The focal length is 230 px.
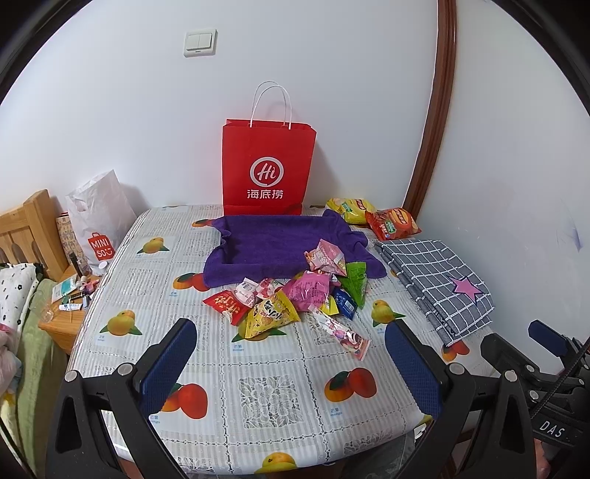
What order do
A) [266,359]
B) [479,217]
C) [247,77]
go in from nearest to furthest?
[266,359] < [247,77] < [479,217]

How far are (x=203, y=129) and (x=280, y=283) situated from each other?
49.3 cm

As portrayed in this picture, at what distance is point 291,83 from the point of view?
19.83 inches

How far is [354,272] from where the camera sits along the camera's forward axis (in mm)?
400

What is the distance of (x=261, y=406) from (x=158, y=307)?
0.25m

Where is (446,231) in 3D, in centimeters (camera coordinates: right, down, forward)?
(56.0, -9.2, 67.6)

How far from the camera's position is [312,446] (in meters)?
0.21

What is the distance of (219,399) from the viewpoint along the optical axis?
0.819 feet

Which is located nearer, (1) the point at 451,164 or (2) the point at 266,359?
(2) the point at 266,359

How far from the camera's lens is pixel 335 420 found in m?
0.24

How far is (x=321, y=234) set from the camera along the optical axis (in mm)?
614

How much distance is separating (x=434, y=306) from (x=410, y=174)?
1.920ft

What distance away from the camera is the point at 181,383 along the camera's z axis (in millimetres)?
256

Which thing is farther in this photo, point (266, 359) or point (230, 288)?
point (230, 288)

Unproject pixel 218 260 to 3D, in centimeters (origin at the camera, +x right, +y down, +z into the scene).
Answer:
(-14.3, 0.8, 42.7)

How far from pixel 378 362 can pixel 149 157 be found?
78.4cm

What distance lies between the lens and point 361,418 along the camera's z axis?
0.24 metres

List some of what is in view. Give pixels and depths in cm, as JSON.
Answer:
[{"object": "fruit-print cloth", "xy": [265, 398], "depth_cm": 26.3}, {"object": "purple towel", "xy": [265, 240], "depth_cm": 56.2}, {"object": "long pink packet", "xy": [341, 334], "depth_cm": 33.2}, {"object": "red bag", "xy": [267, 166], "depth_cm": 53.5}]
